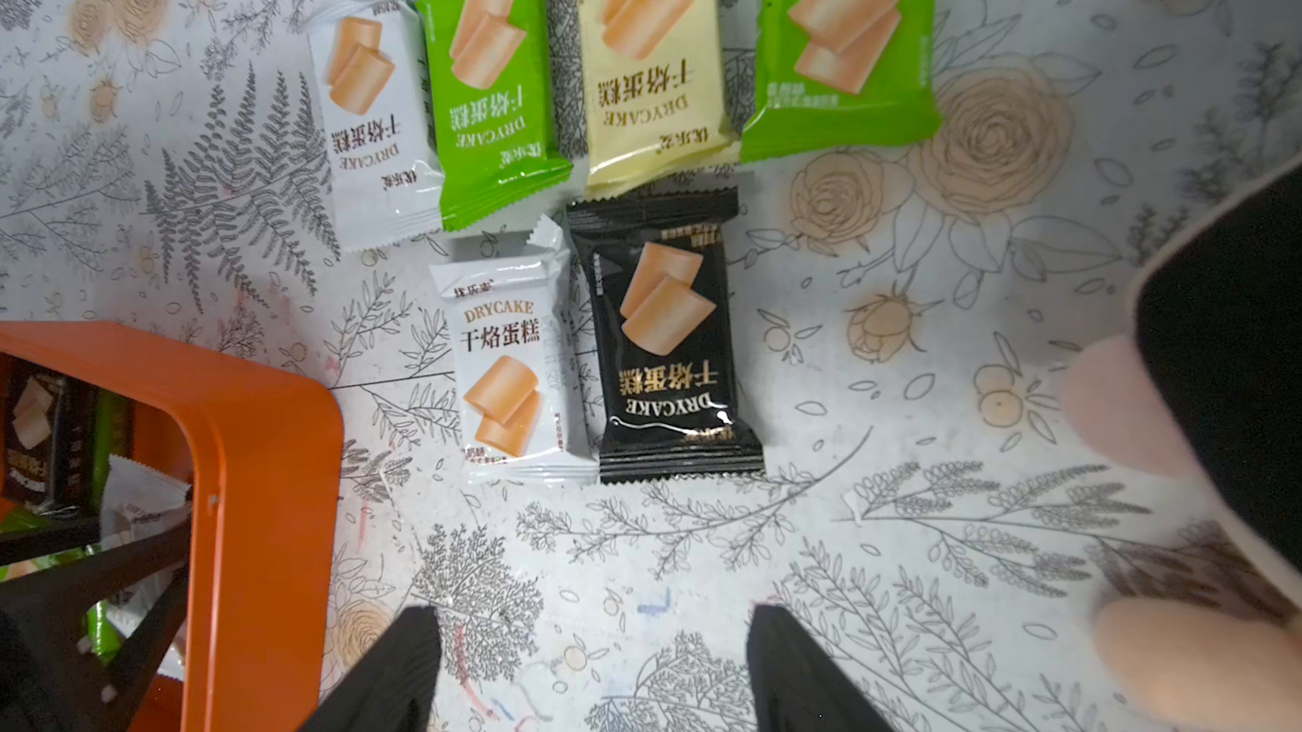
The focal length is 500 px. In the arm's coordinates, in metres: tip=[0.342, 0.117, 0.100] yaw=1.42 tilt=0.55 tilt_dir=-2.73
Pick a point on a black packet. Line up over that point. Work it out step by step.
Black packet: at (677, 430)
Spot straight below the gripper: (669, 501)
Offset right in the image ≈ 0.005 m
Offset up in the image ≈ 0.026 m
Image right, in the arm's axes = (cos(yaw), sin(yaw)) = (cos(1.42), sin(1.42)) = (0.150, 0.989)
Image up, in the arm's axes = (-sin(yaw), cos(yaw)) = (-0.989, 0.150)
Move = offset right × image right + offset up × image up = 0.005 × (0.150, 0.989) + 0.026 × (-0.989, 0.150) = (-0.025, 0.009) m
Target = tip + move = (0.342, 0.117) + (-0.025, 0.009) = (0.317, 0.126) m
Distance to move = √((-0.025)² + 0.009²) = 0.027 m
Already lined up (within 0.02 m)? 0.027 ≥ 0.02, so no
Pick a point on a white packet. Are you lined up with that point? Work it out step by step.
White packet: at (503, 297)
Spot straight below the gripper: (669, 501)
Offset right in the image ≈ -0.056 m
Offset up in the image ≈ 0.066 m
Image right, in the arm's axes = (cos(yaw), sin(yaw)) = (cos(1.42), sin(1.42)) = (0.150, 0.989)
Image up, in the arm's axes = (-sin(yaw), cos(yaw)) = (-0.989, 0.150)
Move = offset right × image right + offset up × image up = -0.056 × (0.150, 0.989) + 0.066 × (-0.989, 0.150) = (-0.074, -0.045) m
Target = tip + move = (0.342, 0.117) + (-0.074, -0.045) = (0.268, 0.072) m
Distance to move = √((-0.074)² + (-0.045)²) = 0.087 m
Lined up (within 0.02 m)? 0.087 ≥ 0.02, so no
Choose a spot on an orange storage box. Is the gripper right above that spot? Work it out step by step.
Orange storage box: at (240, 424)
Spot straight below the gripper: (669, 501)
Offset right in the image ≈ -0.147 m
Offset up in the image ≈ 0.023 m
Image right, in the arm's axes = (cos(yaw), sin(yaw)) = (cos(1.42), sin(1.42)) = (0.150, 0.989)
Image up, in the arm's axes = (-sin(yaw), cos(yaw)) = (-0.989, 0.150)
Move = offset right × image right + offset up × image up = -0.147 × (0.150, 0.989) + 0.023 × (-0.989, 0.150) = (-0.045, -0.142) m
Target = tip + move = (0.342, 0.117) + (-0.045, -0.142) = (0.297, -0.025) m
Distance to move = √((-0.045)² + (-0.142)²) = 0.149 m
Lined up (within 0.02 m)? 0.149 ≥ 0.02, so no
